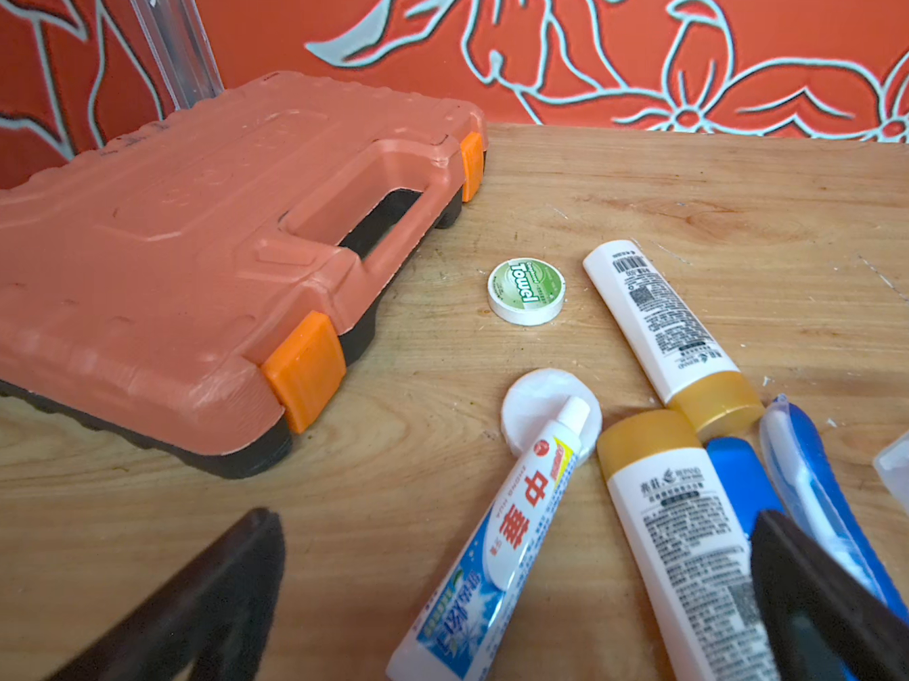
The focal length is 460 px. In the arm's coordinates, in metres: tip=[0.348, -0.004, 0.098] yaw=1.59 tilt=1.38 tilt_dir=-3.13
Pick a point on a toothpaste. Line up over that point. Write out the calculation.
Toothpaste: at (501, 551)
Spot straight below the gripper: (514, 663)
Error right in the image ≈ -0.005 m
Error up in the image ≈ 0.024 m
Image right, in the arm's axes = (cos(yaw), sin(yaw)) = (cos(1.59), sin(1.59)) = (-0.019, 1.000)
Image up, in the arm's axes = (-sin(yaw), cos(yaw)) = (-1.000, -0.019)
Move = error right × image right + error up × image up = -0.005 × (-0.019, 1.000) + 0.024 × (-1.000, -0.019) = (-0.024, -0.005) m
Target = tip + move = (0.348, -0.004) + (-0.024, -0.005) = (0.324, -0.009) m
Distance to move = √((-0.024)² + (-0.005)²) = 0.025 m
Lined up to begin with (within 0.02 m)? 0.025 ≥ 0.02, so no
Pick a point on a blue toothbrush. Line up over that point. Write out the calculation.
Blue toothbrush: at (809, 486)
Spot straight below the gripper: (514, 663)
Error right in the image ≈ 0.117 m
Error up in the image ≈ 0.050 m
Image right, in the arm's axes = (cos(yaw), sin(yaw)) = (cos(1.59), sin(1.59)) = (-0.019, 1.000)
Image up, in the arm's axes = (-sin(yaw), cos(yaw)) = (-1.000, -0.019)
Move = error right × image right + error up × image up = 0.117 × (-0.019, 1.000) + 0.050 × (-1.000, -0.019) = (-0.052, 0.116) m
Target = tip + move = (0.348, -0.004) + (-0.052, 0.116) = (0.296, 0.112) m
Distance to move = √((-0.052)² + 0.116²) = 0.127 m
Lined up to begin with (within 0.02 m)? 0.127 ≥ 0.02, so no
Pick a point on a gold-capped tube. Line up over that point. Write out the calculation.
Gold-capped tube: at (661, 324)
Spot straight below the gripper: (514, 663)
Error right in the image ≈ 0.073 m
Error up in the image ≈ 0.124 m
Image right, in the arm's axes = (cos(yaw), sin(yaw)) = (cos(1.59), sin(1.59)) = (-0.019, 1.000)
Image up, in the arm's axes = (-sin(yaw), cos(yaw)) = (-1.000, -0.019)
Move = error right × image right + error up × image up = 0.073 × (-0.019, 1.000) + 0.124 × (-1.000, -0.019) = (-0.125, 0.071) m
Target = tip + move = (0.348, -0.004) + (-0.125, 0.071) = (0.223, 0.067) m
Distance to move = √((-0.125)² + 0.071²) = 0.144 m
Lined up to begin with (within 0.02 m)? 0.144 ≥ 0.02, so no
